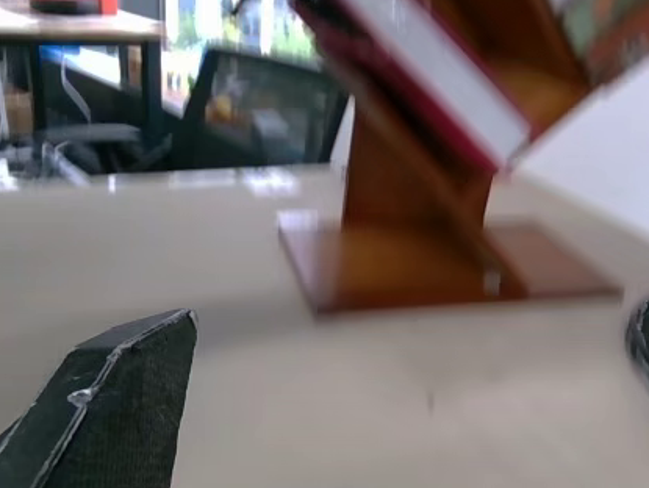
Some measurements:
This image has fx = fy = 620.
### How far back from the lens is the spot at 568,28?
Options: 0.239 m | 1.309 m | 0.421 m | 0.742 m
0.421 m

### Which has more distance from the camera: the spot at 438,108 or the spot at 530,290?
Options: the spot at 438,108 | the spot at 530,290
the spot at 530,290

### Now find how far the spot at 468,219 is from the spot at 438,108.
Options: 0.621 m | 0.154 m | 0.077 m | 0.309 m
0.154 m

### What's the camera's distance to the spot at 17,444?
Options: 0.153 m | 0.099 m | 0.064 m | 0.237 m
0.064 m

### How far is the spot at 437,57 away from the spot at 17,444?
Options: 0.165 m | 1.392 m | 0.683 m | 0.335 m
0.335 m

